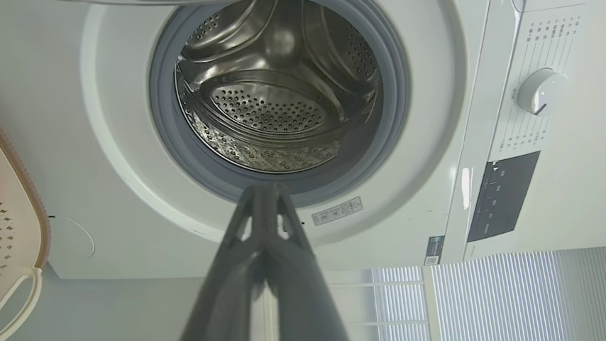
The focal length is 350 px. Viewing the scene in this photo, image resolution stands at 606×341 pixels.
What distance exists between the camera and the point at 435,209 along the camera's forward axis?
0.55m

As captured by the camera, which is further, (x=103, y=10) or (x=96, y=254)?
(x=96, y=254)

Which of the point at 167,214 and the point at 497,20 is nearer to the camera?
the point at 497,20

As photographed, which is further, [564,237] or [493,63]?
[564,237]

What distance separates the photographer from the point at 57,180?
0.51 m

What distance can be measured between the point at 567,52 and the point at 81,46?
1.958ft

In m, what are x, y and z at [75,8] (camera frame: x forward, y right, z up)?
(0.378, -0.263, 0.187)

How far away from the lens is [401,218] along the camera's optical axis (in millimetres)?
556

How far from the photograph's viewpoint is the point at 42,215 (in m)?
0.46

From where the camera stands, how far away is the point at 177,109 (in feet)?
1.59

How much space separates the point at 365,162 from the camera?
20.44 inches

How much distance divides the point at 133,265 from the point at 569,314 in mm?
1567

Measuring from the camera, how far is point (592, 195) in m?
0.59

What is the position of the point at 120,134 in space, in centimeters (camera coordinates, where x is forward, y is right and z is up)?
(48.6, -26.5, 5.2)

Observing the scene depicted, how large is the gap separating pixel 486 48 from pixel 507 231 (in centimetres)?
33.0

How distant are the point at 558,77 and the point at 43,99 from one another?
2.172ft

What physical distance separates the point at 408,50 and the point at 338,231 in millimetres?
302

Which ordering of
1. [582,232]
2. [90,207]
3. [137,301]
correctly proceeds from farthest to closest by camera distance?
[137,301] > [582,232] > [90,207]

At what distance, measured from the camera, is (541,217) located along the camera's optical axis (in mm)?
606

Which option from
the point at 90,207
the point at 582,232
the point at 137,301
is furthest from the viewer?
the point at 137,301

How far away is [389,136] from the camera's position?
49.4cm

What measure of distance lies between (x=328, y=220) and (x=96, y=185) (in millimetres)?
371

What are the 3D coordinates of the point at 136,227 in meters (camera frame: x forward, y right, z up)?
(0.565, -0.279, -0.095)
